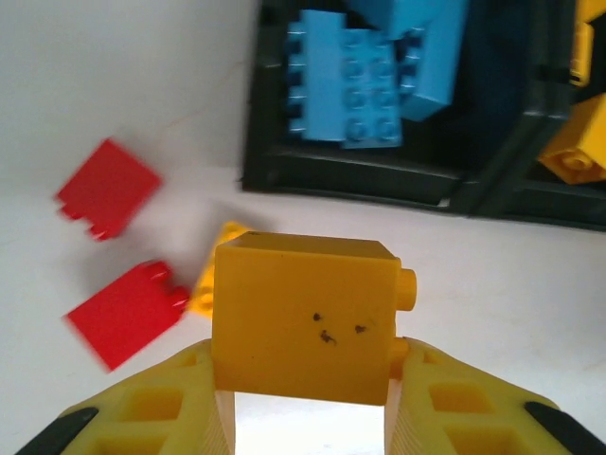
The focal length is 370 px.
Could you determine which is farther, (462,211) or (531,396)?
(462,211)

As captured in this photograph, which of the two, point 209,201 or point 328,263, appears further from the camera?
point 209,201

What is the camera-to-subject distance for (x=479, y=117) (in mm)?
181

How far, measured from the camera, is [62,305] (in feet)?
0.605

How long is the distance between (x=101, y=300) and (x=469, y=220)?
0.675 feet

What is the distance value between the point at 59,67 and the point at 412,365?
0.699 ft

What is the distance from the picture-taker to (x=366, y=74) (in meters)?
0.195

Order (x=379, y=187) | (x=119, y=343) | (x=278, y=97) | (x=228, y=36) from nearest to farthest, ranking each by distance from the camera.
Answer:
(x=278, y=97), (x=119, y=343), (x=379, y=187), (x=228, y=36)

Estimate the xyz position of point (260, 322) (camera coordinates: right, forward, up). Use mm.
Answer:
(-9, 78, -20)

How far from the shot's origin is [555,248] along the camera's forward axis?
9.53 inches

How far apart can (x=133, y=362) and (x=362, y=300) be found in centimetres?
16.0

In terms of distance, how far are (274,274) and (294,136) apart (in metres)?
0.114

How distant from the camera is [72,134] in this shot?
7.36 inches

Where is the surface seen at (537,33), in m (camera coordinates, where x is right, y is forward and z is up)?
(0.097, 0.152, 0.080)

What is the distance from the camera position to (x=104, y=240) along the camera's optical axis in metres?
0.189

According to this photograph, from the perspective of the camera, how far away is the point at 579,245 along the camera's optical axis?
0.246 meters

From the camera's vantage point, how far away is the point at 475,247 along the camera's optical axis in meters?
0.231

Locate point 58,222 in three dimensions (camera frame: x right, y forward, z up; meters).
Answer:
(-0.123, 0.185, 0.002)

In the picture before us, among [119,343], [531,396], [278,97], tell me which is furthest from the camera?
[119,343]

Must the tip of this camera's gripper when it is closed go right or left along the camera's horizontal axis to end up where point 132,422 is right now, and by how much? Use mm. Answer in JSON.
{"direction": "left", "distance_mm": 29}

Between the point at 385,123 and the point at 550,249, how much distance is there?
145 millimetres

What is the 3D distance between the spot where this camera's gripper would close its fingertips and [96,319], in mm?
112

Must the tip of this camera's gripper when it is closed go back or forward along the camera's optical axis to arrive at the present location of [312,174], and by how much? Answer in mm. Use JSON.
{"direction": "forward", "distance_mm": 80}

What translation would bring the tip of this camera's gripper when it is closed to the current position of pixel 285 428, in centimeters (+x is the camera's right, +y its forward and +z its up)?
(-1.2, 11.1, -7.7)

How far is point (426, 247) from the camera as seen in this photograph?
224 millimetres

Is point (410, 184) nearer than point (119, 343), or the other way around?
point (119, 343)

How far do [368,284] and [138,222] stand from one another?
153 mm
